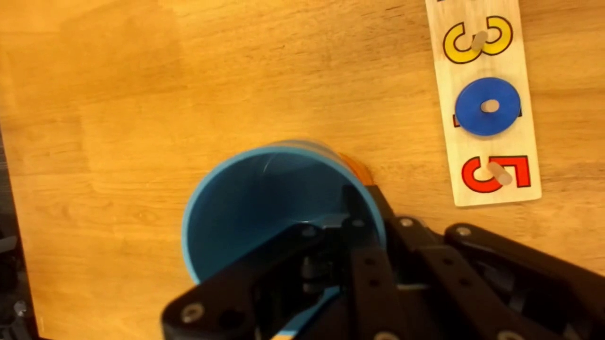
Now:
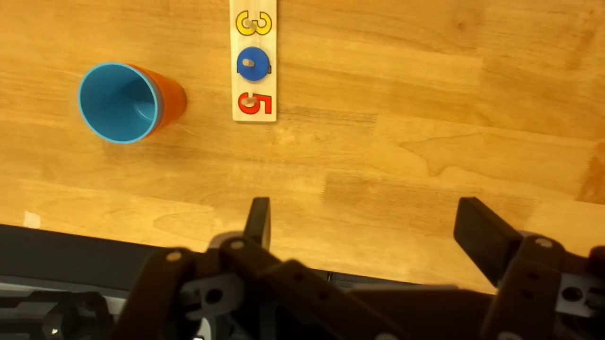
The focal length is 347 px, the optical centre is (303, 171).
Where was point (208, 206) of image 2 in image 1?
out of view
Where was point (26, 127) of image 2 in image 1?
[174, 245]
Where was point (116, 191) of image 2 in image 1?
hidden
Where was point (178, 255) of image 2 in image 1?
on the gripper
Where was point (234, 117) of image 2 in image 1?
[457, 200]
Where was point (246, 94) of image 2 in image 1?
[475, 160]
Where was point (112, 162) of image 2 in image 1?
hidden
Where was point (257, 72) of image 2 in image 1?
[496, 120]
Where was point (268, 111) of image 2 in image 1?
[524, 183]
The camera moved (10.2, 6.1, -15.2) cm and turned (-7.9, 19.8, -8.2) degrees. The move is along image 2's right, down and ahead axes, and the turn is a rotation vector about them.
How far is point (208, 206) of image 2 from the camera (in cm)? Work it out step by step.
In image 1: out of view, so can't triangulate
Depth ≈ 46.7 cm
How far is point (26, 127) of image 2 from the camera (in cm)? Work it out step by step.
In image 1: (174, 245)
Lens distortion: small
With the camera's turn undone = (174, 245) rotated by (7.9, -19.8, 8.2) degrees = (6, 174)
Parallax in y = 174 − 127 = 47 px
Pixels from centre = 174 − 171 = 3 px
Depth = (focal length × move down − pixels from centre × move ahead) ÷ parallax = (347 × 6.1 − 3 × (-15.2)) ÷ 47 = (2116.7 − (-45.6)) ÷ 47 = 2162.3 ÷ 47 = 46.0 cm
